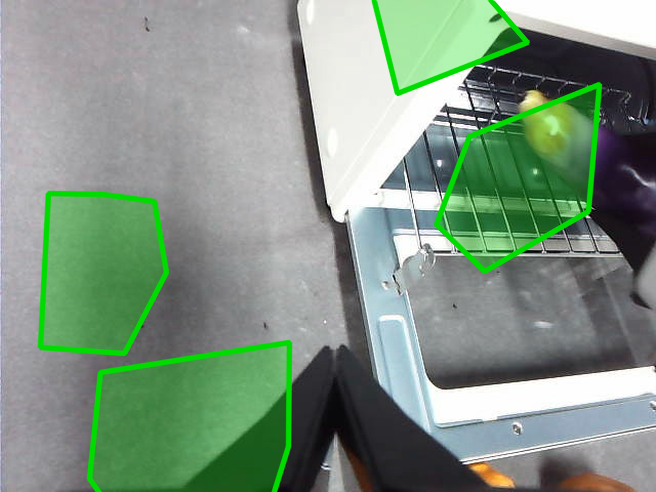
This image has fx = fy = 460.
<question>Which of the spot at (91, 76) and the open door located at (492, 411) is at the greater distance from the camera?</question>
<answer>spot at (91, 76)</answer>
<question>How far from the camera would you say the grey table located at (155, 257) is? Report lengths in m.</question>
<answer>0.30</answer>
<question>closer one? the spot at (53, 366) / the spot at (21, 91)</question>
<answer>spot at (53, 366)</answer>
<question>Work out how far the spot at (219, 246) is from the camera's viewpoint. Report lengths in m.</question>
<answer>0.31</answer>
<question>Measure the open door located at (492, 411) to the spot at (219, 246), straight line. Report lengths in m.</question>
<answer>0.20</answer>
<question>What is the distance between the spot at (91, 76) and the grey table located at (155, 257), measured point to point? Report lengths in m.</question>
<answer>0.15</answer>
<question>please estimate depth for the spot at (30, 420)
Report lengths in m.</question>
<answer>0.24</answer>
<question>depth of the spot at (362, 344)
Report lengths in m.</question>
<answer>0.32</answer>
